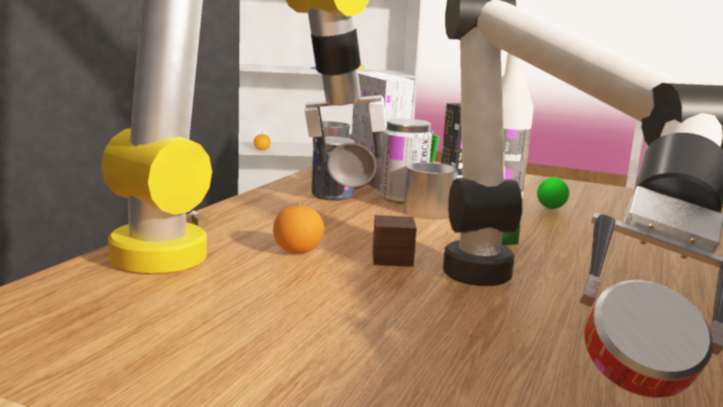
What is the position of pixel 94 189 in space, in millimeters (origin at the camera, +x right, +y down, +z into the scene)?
(-520, -27, 1362)

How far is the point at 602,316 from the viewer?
512 mm

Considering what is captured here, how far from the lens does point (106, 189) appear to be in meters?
1.395

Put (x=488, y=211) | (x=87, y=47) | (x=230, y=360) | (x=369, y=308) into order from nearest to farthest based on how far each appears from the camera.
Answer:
(x=230, y=360) → (x=369, y=308) → (x=488, y=211) → (x=87, y=47)

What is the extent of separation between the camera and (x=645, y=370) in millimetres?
486

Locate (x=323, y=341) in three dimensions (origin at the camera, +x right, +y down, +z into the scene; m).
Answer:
(-0.039, 0.139, 0.704)

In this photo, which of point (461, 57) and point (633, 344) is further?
point (461, 57)

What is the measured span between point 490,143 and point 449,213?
0.106 m

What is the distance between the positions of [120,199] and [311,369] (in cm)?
92.0

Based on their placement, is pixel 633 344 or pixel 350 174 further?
pixel 350 174

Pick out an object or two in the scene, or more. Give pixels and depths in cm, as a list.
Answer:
- cube [394, 241]: 92.0 cm
- jar [401, 153]: 121.1 cm
- can [647, 338]: 50.1 cm
- mug [428, 190]: 114.0 cm

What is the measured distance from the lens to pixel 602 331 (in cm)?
50.6

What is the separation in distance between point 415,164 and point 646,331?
725 millimetres

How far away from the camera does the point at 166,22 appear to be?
2.672ft

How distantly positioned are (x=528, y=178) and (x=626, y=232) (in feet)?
3.010

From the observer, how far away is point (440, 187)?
3.740 ft

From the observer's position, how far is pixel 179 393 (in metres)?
0.596

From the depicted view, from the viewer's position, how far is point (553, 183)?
123.7 centimetres
